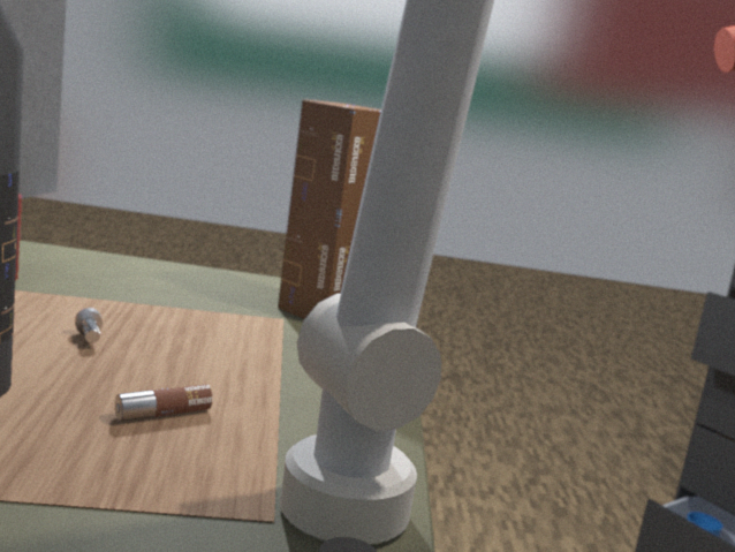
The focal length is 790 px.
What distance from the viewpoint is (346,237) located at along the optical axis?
31.26 inches

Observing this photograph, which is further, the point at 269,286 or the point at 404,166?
the point at 269,286

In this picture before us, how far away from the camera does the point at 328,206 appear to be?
2.580ft

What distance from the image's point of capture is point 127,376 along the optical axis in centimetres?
61.4

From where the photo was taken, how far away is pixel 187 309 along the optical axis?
79.8 cm

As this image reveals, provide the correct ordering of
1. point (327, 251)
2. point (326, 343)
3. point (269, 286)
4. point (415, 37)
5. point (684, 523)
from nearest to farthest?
point (415, 37) < point (326, 343) < point (327, 251) < point (269, 286) < point (684, 523)

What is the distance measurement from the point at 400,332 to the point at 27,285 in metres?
0.535

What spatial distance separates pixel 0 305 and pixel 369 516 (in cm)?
28.7

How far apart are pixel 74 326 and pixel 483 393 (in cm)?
222.3

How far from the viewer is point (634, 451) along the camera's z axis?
8.167 ft

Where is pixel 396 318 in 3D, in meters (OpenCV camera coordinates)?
(0.016, 0.022, 0.419)

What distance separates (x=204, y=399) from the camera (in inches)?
22.20

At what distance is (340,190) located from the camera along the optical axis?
2.541 ft

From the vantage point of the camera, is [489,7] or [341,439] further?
[341,439]

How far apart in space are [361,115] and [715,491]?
1.480 m

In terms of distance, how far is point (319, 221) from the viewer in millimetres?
797

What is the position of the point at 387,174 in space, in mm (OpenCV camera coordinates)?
(10, -52, 406)
